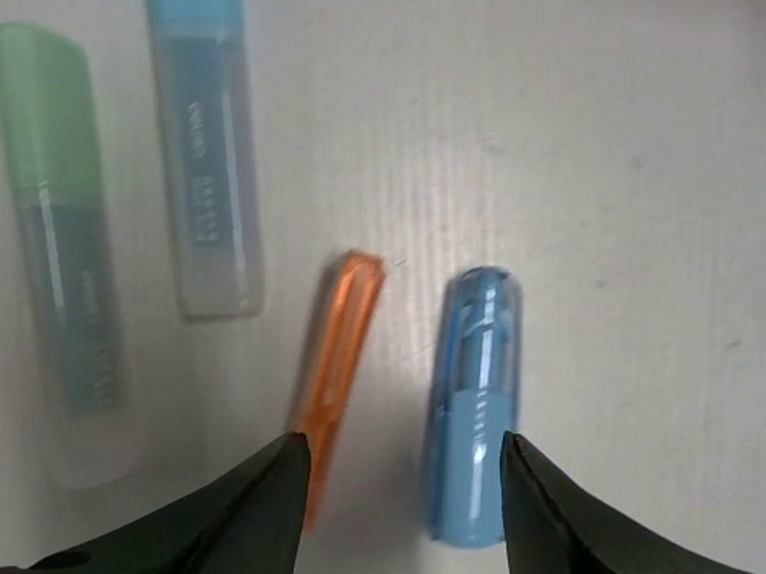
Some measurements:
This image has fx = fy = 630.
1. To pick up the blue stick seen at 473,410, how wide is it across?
1.1 in
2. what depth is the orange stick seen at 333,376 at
6.8 in
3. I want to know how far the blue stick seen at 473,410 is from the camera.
7.4 in
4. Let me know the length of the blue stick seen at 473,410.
3.3 in
